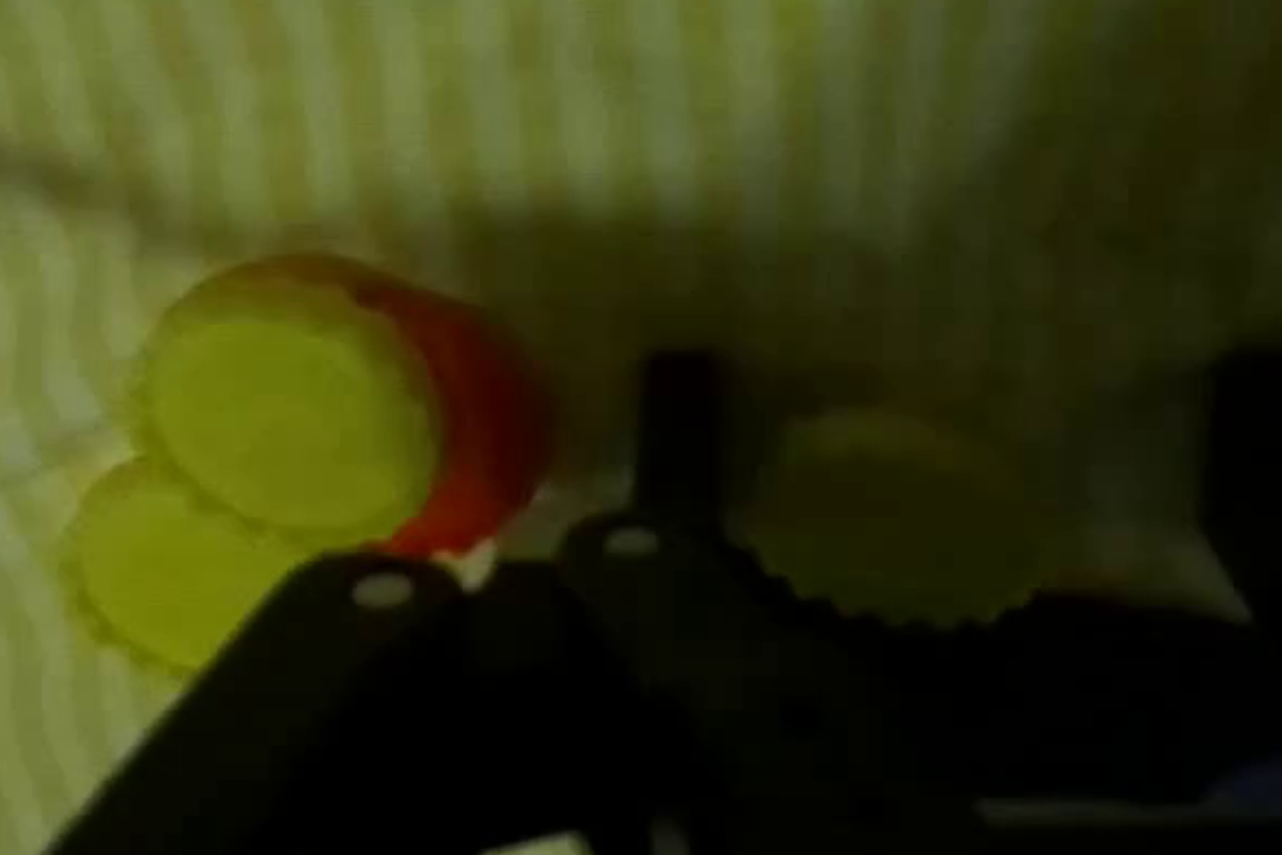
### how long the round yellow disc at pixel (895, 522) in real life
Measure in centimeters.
3.4 centimeters, roughly.

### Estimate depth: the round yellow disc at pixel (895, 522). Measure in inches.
About 6.4 inches.

